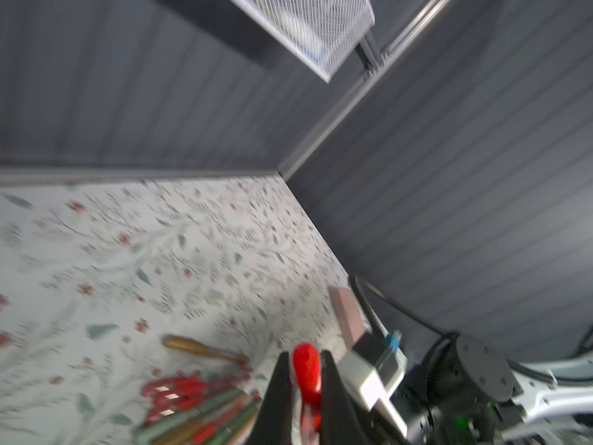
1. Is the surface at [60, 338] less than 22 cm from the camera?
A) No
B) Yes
A) No
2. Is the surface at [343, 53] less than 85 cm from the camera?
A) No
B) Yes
B) Yes
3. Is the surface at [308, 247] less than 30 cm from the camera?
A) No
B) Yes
A) No
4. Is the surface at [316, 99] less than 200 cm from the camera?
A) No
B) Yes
B) Yes
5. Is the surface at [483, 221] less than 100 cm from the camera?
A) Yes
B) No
A) Yes
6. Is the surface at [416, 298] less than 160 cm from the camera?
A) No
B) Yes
B) Yes
